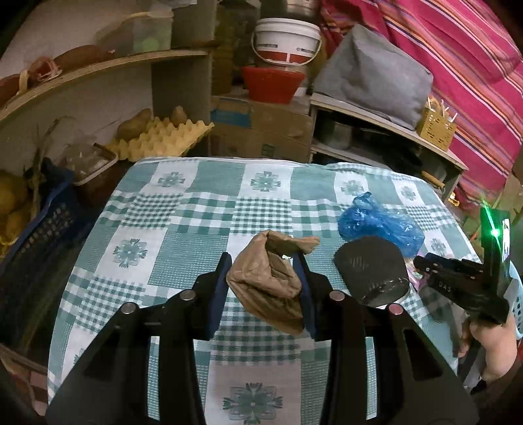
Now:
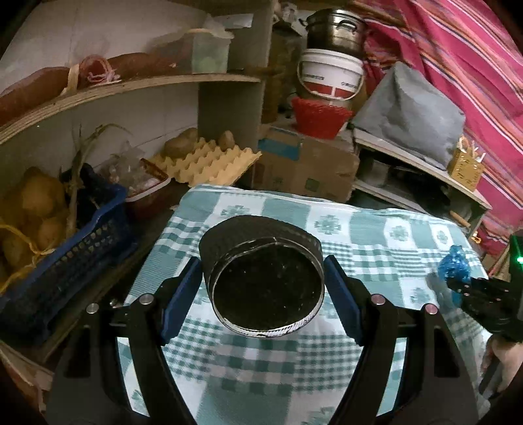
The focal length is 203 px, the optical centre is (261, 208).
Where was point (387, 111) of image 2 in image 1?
[347, 74]
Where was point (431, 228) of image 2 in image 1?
[395, 184]
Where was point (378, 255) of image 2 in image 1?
[323, 210]
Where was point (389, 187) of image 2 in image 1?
[355, 149]
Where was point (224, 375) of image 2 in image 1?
hidden
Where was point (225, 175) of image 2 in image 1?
[174, 148]
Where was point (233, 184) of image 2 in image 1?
[181, 156]
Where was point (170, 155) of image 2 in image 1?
[124, 137]
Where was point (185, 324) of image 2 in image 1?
[112, 287]
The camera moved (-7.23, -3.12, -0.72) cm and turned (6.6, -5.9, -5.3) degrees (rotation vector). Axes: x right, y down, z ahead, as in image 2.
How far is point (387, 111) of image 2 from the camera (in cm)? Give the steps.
In image 1: (347, 74)
Lens distortion: too large to triangulate
Depth ≈ 68.1 cm
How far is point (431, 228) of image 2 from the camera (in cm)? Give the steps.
In image 1: (395, 184)
Lens distortion: too large to triangulate
Depth ≈ 35.1 cm
